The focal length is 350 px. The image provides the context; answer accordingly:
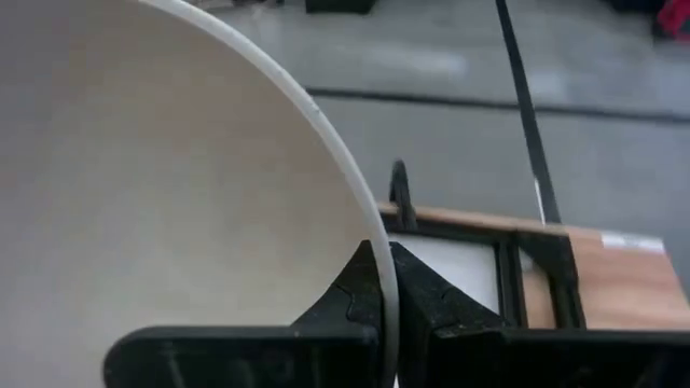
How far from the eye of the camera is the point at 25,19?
0.330 ft

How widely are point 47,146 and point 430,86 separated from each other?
1.951m

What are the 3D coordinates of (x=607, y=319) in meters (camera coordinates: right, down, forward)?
(0.260, 0.124, 0.352)

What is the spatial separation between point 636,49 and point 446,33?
3.705ft

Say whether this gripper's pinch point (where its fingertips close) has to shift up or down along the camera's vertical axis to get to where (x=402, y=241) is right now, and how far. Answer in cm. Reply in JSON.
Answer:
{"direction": "down", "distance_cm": 3.5}

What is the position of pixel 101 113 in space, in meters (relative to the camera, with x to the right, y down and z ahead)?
(-0.083, -0.028, 0.117)

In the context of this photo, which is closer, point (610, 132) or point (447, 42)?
point (610, 132)

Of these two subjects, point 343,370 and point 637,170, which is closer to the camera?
point 343,370

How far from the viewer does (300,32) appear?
2.297m

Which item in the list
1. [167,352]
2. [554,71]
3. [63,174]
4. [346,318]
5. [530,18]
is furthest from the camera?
[530,18]

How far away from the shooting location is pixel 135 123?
0.387 ft

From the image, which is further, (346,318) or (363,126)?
(363,126)

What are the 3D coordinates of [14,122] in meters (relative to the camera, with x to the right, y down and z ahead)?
(-0.110, -0.025, 0.115)

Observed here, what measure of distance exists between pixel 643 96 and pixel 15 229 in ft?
8.043

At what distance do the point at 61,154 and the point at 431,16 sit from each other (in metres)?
2.644

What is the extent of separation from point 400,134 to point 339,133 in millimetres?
292

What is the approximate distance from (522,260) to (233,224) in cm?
34.7

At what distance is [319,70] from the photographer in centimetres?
201.5

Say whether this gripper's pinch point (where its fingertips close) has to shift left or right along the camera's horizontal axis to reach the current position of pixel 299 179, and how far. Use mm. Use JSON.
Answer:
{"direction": "left", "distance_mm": 27}

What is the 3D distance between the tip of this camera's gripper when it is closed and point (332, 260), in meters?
0.018

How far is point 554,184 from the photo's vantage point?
1481 mm

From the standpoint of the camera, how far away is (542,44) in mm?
2151

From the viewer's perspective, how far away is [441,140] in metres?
1.642

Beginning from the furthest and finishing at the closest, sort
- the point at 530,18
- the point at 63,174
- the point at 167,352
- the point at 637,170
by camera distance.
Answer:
the point at 530,18
the point at 637,170
the point at 63,174
the point at 167,352

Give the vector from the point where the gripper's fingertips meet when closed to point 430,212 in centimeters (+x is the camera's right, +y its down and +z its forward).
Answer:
(8.6, 0.1, 31.4)

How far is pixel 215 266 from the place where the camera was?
0.137 meters

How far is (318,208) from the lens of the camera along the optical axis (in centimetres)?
11.3
